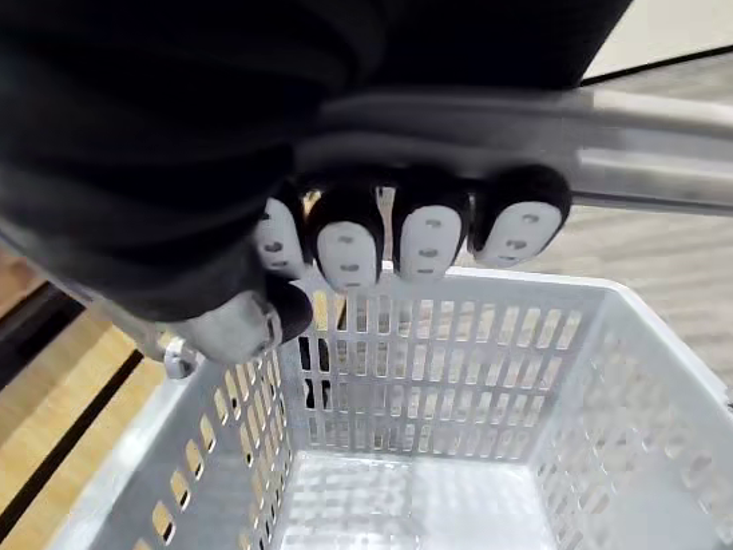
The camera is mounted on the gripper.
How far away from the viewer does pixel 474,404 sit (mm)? 328 mm.
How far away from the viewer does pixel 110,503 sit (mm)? 118 mm.
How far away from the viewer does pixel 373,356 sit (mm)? 309 mm.
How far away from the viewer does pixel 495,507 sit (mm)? 324 mm.
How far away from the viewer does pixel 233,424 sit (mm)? 209 mm.
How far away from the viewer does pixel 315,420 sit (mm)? 342 mm.
